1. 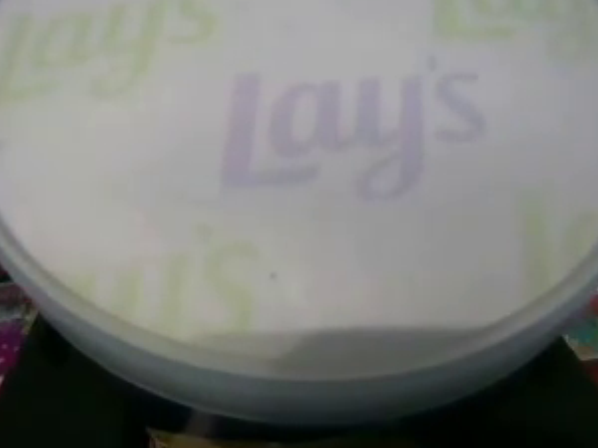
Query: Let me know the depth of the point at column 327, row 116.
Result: 0.070 m
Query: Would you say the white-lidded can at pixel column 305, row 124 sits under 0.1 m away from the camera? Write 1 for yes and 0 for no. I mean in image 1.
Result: 1
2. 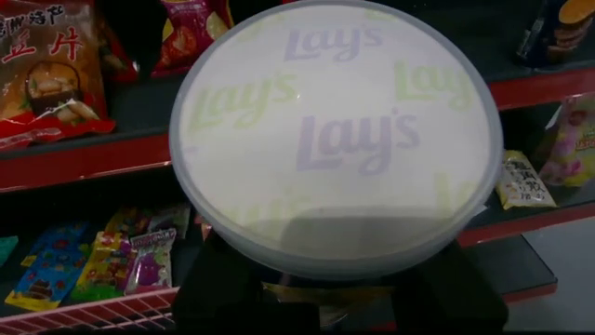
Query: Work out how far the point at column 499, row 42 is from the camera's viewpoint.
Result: 0.511 m
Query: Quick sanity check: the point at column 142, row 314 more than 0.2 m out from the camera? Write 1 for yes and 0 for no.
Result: 1
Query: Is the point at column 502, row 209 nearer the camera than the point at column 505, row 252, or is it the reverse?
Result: The point at column 502, row 209
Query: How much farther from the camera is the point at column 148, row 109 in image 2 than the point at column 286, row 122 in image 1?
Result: 0.353 m
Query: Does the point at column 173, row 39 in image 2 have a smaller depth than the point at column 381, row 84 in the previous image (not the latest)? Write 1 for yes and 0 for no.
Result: 0
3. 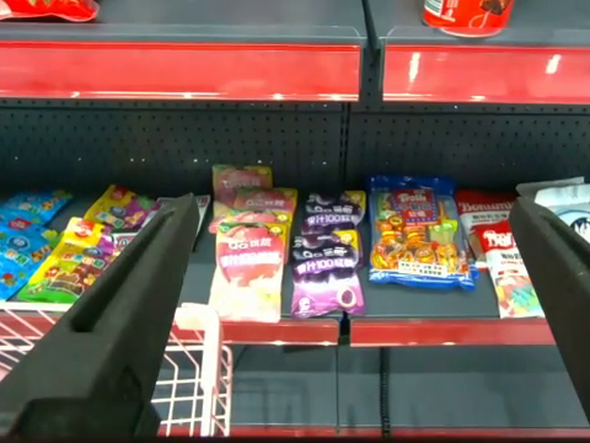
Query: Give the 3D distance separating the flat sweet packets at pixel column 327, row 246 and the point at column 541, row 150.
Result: 0.430 m
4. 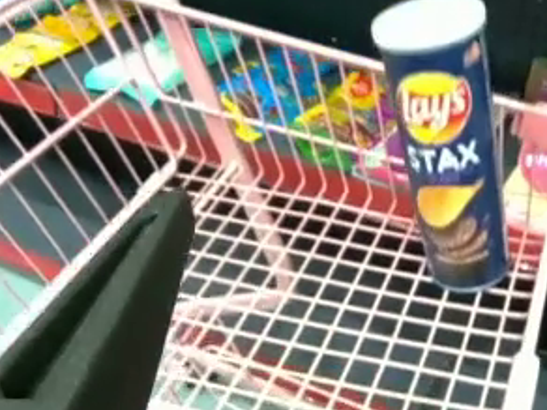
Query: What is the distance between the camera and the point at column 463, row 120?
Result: 0.364 m
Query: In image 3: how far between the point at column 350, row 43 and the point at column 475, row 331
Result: 0.472 m
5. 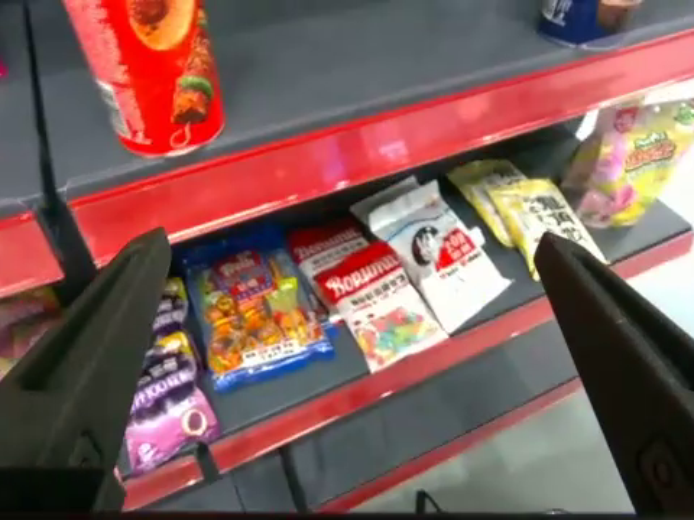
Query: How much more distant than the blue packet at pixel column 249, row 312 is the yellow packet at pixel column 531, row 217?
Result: 0.159 m
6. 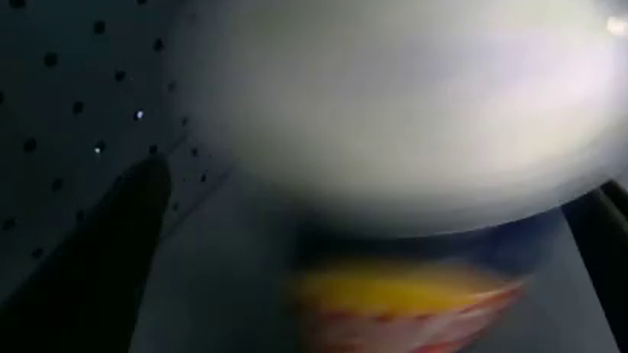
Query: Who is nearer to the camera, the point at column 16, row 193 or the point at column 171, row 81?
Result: The point at column 16, row 193
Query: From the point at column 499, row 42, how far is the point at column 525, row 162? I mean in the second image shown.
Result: 0.487 m
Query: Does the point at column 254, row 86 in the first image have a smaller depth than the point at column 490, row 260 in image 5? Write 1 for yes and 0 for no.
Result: 1
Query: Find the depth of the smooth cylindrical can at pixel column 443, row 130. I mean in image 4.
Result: 0.368 m
